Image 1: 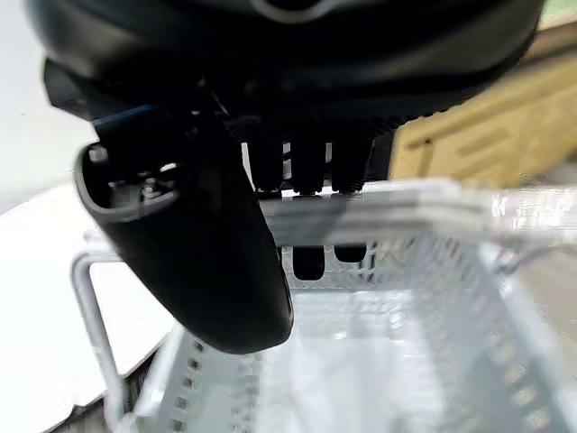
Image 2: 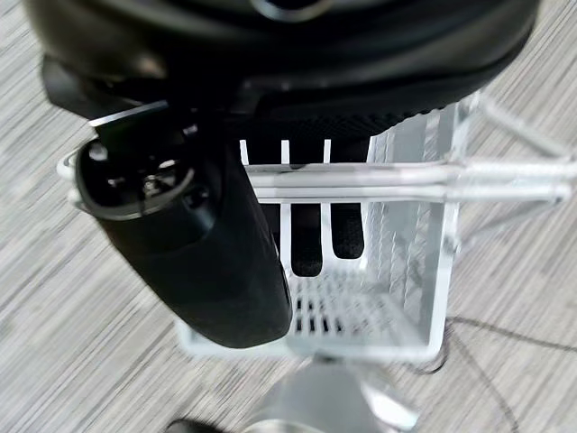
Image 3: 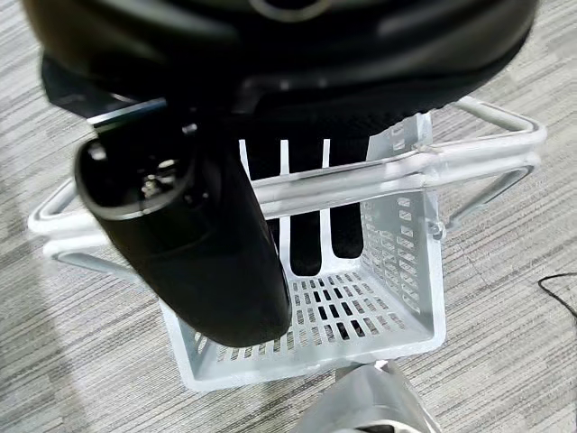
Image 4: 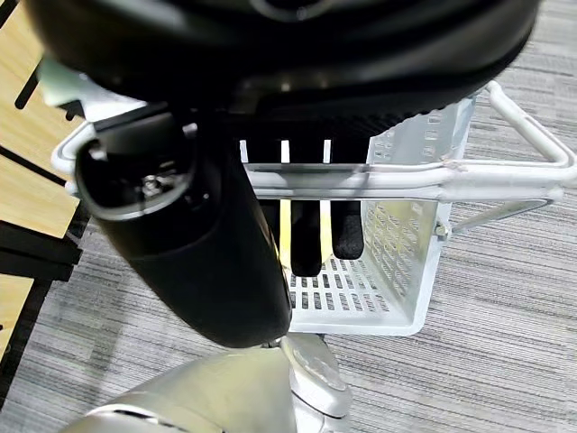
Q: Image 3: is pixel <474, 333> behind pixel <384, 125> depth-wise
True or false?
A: True.
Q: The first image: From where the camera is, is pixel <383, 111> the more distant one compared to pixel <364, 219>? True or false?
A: False.
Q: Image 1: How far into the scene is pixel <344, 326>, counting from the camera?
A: Roughly 36.9 cm.
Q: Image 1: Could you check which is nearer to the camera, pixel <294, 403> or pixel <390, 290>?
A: Pixel <294, 403>.
